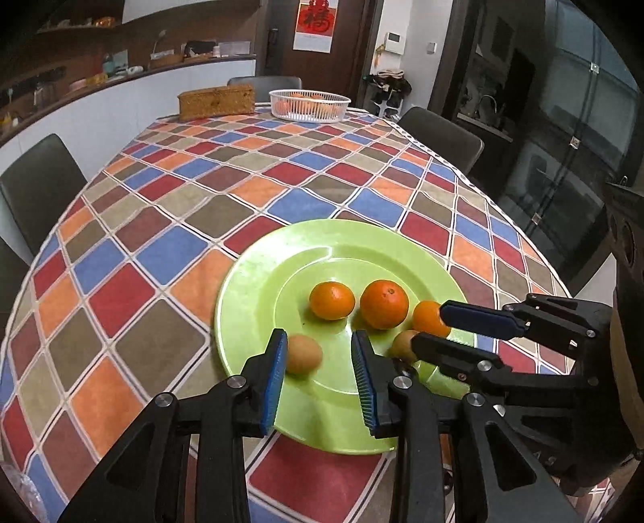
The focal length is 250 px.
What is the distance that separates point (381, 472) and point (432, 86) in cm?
207.8

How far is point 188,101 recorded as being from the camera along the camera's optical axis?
1.801 feet

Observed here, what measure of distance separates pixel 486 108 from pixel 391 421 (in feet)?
10.35

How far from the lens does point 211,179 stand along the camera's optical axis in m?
0.33

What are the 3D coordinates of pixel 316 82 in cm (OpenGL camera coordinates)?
(-2.0, 170.6, -173.1)

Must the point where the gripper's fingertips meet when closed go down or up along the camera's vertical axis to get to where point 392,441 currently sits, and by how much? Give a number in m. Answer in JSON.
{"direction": "down", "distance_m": 0.068}

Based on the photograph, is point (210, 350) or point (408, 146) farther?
point (408, 146)

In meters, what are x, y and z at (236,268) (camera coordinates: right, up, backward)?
(-0.068, 0.004, -0.197)

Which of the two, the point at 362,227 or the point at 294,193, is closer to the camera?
the point at 362,227

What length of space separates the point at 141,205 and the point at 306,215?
24.1 cm

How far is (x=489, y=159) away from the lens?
183.2 centimetres

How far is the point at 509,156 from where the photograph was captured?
96.7 centimetres

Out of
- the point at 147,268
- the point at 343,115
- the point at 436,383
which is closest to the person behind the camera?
the point at 436,383

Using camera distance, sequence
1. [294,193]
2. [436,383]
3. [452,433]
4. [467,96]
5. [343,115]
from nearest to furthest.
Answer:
[452,433]
[436,383]
[294,193]
[343,115]
[467,96]

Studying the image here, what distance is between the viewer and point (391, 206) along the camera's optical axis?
33.7 cm

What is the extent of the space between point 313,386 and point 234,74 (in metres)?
1.87

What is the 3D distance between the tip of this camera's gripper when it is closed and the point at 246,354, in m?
0.06

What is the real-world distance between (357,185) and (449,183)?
248 mm

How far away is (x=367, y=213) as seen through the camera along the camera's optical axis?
0.31 meters

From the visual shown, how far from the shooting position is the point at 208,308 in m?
0.19

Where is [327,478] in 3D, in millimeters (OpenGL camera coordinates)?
(5, -130, -118)

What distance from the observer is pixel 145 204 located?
280 millimetres

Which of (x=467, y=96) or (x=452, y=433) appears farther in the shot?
(x=467, y=96)

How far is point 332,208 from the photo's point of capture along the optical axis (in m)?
0.31

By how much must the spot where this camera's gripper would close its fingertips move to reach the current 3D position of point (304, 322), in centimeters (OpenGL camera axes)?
(-1.2, -0.3, -5.9)

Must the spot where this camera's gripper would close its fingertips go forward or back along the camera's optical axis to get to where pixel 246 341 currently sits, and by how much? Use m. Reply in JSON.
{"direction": "forward", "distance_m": 0.031}

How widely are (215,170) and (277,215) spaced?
16.8 cm
